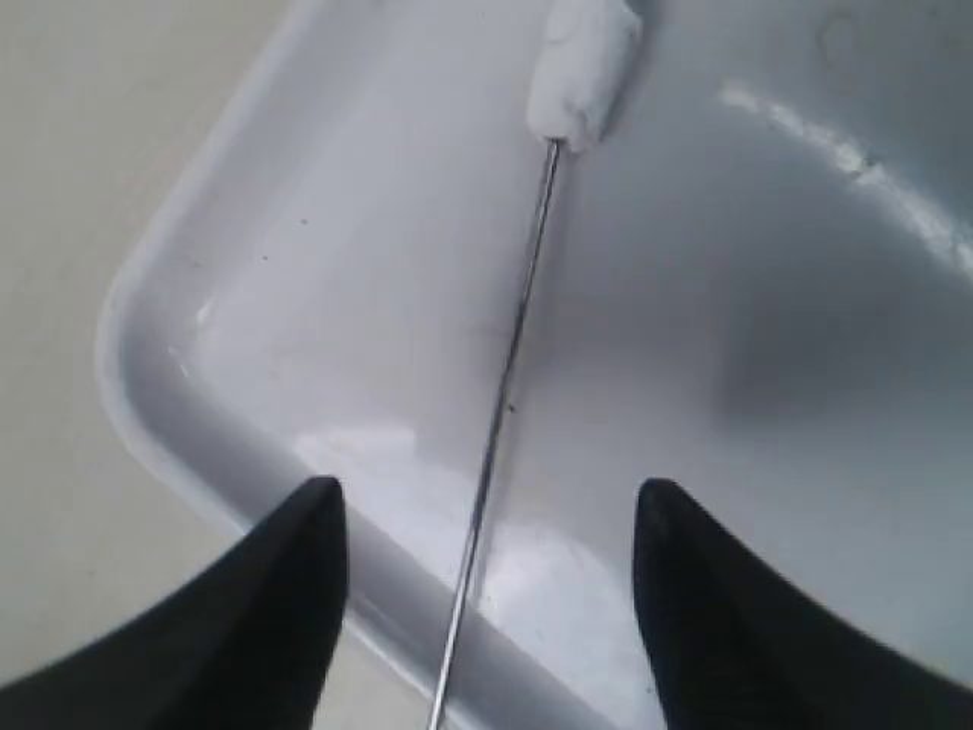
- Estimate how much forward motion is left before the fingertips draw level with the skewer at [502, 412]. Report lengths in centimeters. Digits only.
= 4.4
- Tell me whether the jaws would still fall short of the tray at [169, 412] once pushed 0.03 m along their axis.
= yep
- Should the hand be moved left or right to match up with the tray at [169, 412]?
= left
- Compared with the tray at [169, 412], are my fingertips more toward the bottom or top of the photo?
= bottom
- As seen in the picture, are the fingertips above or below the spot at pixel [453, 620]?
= above
